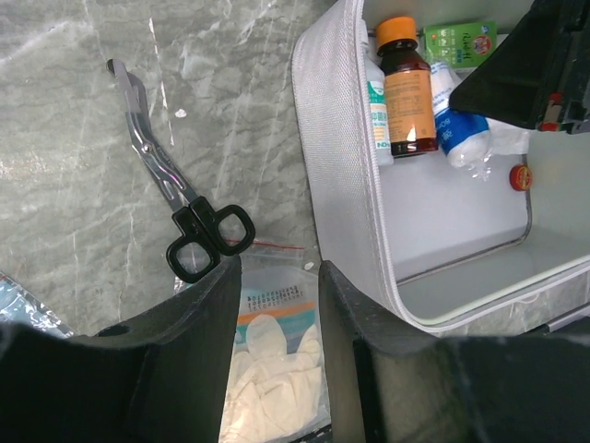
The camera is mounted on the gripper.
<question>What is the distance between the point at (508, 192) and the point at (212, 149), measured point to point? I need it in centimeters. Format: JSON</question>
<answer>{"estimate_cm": 29.3}</answer>
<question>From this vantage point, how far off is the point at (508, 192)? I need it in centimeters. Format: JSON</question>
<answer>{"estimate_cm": 35.8}</answer>
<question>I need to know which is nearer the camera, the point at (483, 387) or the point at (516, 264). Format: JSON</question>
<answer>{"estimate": "point at (483, 387)"}</answer>
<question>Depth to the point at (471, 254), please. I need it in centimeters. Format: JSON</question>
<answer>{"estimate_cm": 34.0}</answer>
